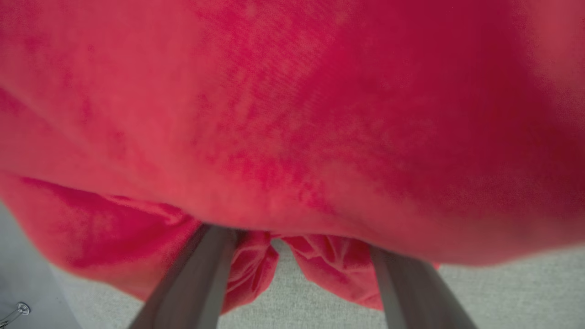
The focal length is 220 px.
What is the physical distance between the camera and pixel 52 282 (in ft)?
0.43

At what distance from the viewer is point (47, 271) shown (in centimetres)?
13.0

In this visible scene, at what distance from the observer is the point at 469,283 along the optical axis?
9.9 centimetres

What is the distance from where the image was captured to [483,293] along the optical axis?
0.10m
